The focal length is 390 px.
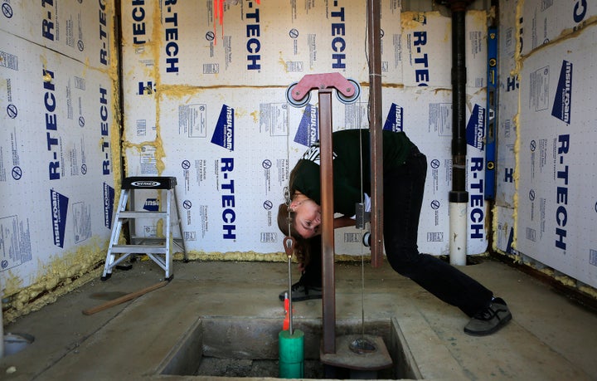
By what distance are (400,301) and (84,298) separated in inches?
68.0

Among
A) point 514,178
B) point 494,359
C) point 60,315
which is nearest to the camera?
point 494,359

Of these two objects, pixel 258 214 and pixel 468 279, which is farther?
pixel 258 214

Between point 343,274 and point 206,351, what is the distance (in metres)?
1.05

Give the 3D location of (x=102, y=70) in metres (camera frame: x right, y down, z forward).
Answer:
(-1.38, -0.84, 2.75)

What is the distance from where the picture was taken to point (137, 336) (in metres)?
1.68

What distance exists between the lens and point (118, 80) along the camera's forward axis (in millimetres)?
2922

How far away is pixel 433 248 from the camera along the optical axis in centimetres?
291

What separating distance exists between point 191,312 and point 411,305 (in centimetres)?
111

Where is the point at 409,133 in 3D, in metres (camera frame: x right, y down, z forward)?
(0.81, -0.42, 2.85)

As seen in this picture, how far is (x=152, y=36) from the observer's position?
2.91 m

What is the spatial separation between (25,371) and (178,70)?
216 centimetres

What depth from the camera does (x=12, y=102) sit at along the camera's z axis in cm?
193

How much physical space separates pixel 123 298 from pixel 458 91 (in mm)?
2523

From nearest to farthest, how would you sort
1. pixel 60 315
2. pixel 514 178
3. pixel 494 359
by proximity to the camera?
pixel 494 359
pixel 60 315
pixel 514 178

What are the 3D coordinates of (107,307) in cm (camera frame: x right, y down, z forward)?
(-99, 60, 201)

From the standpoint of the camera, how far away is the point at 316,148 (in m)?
1.72

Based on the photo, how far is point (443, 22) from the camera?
9.24 ft

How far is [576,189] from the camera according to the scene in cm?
203

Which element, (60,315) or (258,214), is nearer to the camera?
(60,315)

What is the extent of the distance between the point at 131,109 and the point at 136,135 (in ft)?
0.67

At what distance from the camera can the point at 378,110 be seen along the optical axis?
4.58 feet
